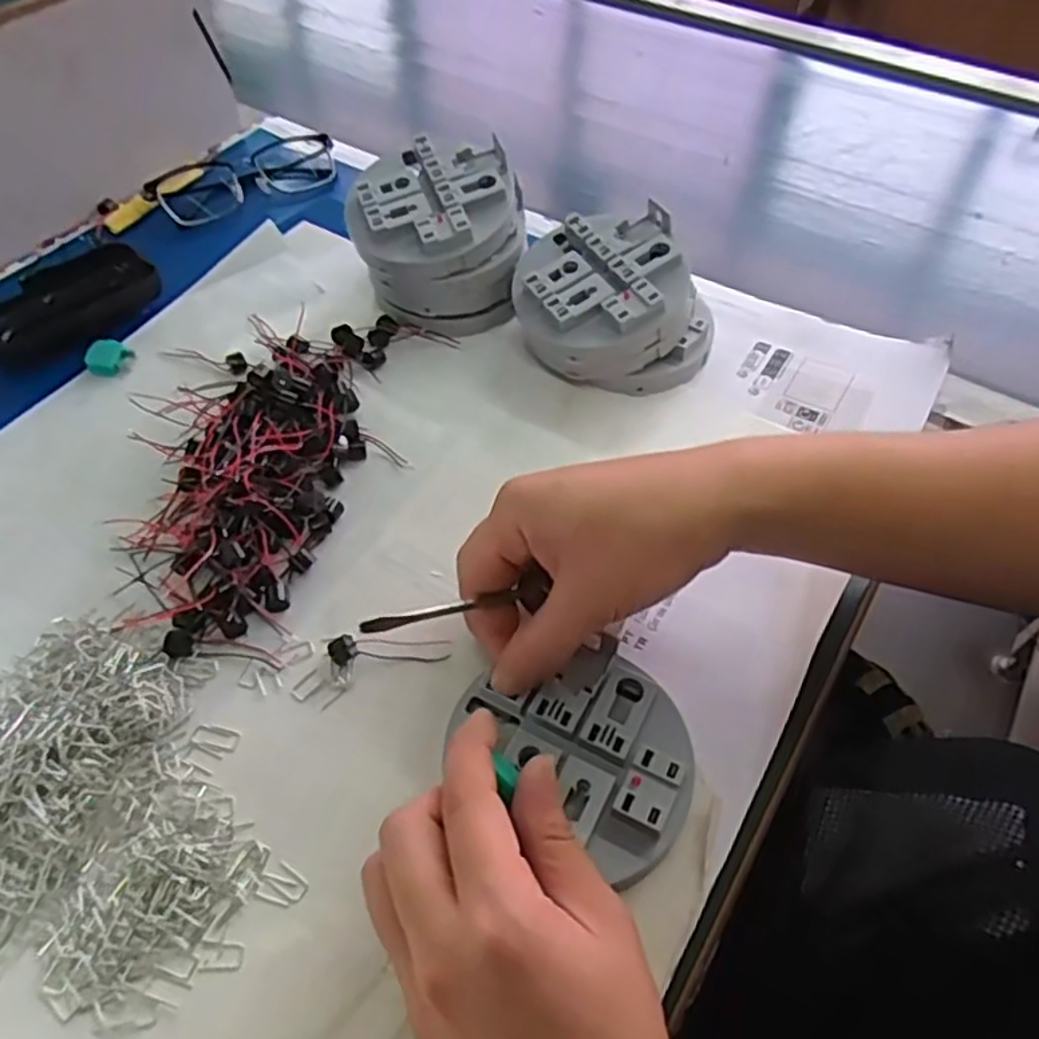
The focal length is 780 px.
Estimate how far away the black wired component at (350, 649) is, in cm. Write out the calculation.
Endpoints: (325, 648), (446, 643)
True size ≈ 5.7 cm
Size in the image = √((446 - 325)² + (648 - 643)²) = 121 px
Distance = focal length × true size / size in the image = 780 × 5.7 / 121 = 36.7 cm
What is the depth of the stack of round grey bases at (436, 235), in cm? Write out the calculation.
Endpoints: (425, 136), (426, 330)
True size ≈ 12.4 cm
Size in the image = √((426 - 425)² + (330 - 136)²) = 194 px
Distance = focal length × true size / size in the image = 780 × 12.4 / 194 = 49.9 cm
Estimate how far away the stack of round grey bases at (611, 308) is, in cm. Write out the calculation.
Endpoints: (513, 307), (708, 307)
True size ≈ 11.8 cm
Size in the image = 708 - 513 = 195 px
Distance = focal length × true size / size in the image = 780 × 11.8 / 195 = 47.2 cm
